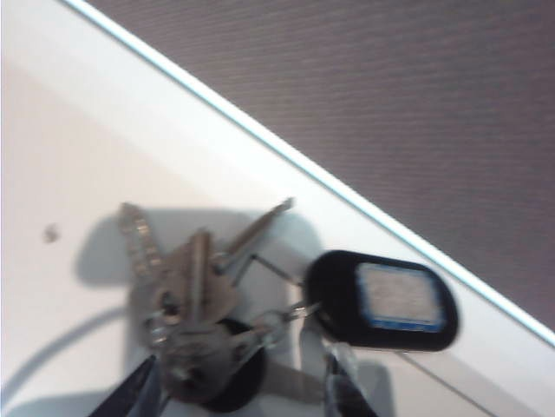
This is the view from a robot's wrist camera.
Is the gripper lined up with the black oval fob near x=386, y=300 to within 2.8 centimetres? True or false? False
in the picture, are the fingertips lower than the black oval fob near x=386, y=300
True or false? True
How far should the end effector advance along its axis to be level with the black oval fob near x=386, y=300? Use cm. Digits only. 4.9
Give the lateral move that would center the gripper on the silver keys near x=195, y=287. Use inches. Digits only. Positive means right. -0.9
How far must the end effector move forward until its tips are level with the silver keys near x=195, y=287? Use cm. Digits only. 3.9
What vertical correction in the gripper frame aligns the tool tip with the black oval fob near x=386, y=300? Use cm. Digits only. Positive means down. 2.7
